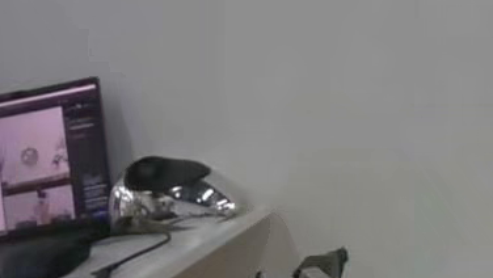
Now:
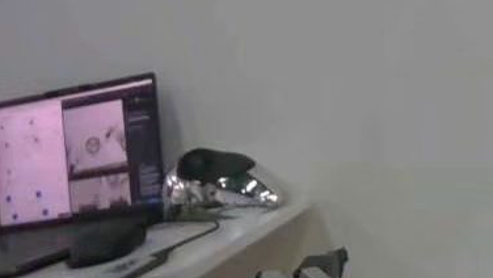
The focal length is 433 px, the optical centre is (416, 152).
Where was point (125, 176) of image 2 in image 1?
[67, 188]
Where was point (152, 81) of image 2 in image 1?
[96, 87]
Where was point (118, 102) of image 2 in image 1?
[57, 110]
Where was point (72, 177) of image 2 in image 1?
[7, 192]
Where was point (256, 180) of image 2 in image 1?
[212, 188]
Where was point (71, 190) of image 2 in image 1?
[6, 206]
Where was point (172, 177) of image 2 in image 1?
[120, 188]
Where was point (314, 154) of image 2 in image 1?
[273, 159]
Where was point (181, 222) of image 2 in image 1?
[130, 235]
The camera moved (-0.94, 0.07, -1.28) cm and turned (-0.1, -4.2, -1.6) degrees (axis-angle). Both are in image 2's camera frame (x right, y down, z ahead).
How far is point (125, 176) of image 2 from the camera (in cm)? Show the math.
In image 1: (67, 188)
Lens distortion: small
With the camera's turn undone = (67, 188) rotated by (0.1, 4.2, 1.6) degrees = (116, 177)
Parallax in x = 116 − 125 = -9 px, too small to triangulate
Depth by eye ≈ 77.7 cm
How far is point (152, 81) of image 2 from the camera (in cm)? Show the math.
In image 1: (96, 87)
Lens distortion: small
With the camera's turn undone = (96, 87) rotated by (0.1, 4.2, 1.6) degrees = (144, 81)
Parallax in x = 144 − 152 = -8 px, too small to triangulate
Depth by eye ≈ 77.5 cm
